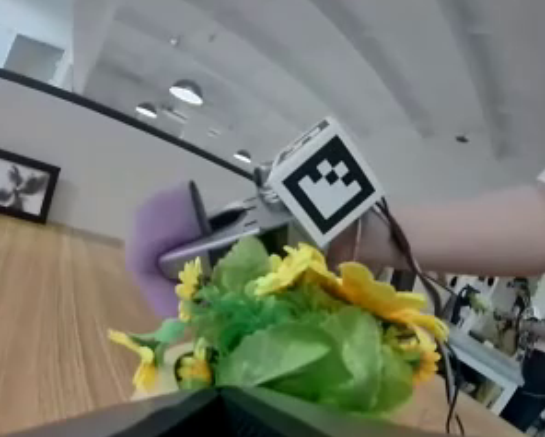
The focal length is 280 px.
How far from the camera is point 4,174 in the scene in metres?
0.34

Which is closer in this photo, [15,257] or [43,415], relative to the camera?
[43,415]

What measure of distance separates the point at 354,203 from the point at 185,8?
4.85 meters

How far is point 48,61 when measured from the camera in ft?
10.44

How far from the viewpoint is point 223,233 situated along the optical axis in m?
0.23

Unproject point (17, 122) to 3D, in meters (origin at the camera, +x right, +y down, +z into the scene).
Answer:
(-0.438, -0.189, 0.359)

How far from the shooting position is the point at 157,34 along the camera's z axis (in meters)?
4.25

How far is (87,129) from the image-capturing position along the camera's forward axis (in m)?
0.45

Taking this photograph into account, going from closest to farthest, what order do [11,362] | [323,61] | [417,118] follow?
[11,362] → [323,61] → [417,118]

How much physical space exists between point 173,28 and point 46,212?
5.02 metres

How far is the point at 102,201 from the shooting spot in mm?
495

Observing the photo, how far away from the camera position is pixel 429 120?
4656 mm

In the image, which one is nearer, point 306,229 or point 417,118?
point 306,229

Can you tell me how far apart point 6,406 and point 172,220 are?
183 mm

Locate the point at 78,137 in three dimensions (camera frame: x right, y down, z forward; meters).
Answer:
(-0.356, -0.165, 0.438)

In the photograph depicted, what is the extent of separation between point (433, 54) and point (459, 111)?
4.018 ft

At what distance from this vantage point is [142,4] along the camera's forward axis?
3.54m
